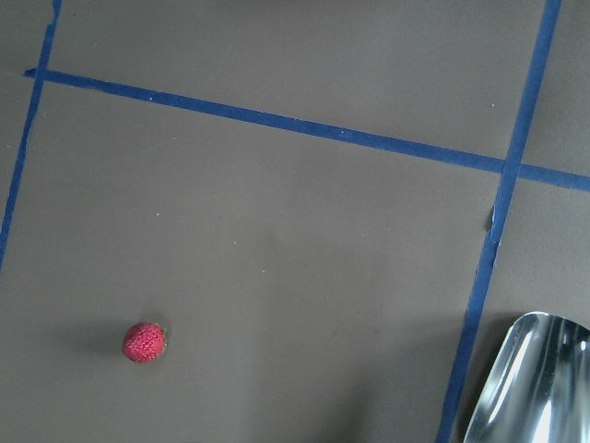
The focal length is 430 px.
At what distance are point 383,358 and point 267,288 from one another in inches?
3.98

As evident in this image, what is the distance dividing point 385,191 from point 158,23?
23.5 centimetres

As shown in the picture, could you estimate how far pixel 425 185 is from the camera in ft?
1.021

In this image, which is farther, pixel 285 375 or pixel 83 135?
pixel 83 135

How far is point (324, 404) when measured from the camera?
32.3 cm

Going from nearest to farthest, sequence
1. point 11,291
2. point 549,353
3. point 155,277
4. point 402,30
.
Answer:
point 549,353 < point 402,30 < point 155,277 < point 11,291

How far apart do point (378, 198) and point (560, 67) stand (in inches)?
6.02

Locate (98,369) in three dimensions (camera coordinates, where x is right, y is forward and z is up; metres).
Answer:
(-0.169, 0.363, -0.127)

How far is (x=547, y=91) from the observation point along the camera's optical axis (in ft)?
0.970

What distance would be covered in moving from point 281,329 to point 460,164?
0.182 meters

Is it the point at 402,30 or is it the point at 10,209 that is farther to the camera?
the point at 10,209

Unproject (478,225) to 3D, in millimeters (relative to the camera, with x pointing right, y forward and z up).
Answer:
(130, 303, -4)

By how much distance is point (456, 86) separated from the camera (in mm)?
308

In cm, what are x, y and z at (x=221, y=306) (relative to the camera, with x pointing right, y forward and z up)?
(-6.0, 34.1, -6.9)

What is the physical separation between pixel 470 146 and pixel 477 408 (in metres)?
0.181

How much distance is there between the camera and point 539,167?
0.971 feet

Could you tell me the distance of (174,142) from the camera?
1.155 ft

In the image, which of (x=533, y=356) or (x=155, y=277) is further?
(x=155, y=277)

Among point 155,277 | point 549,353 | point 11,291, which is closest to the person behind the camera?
point 549,353

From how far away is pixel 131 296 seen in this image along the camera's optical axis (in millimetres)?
358

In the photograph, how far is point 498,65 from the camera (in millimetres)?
302

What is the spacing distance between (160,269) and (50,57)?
21.5 centimetres

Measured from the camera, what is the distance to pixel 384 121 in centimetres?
31.8
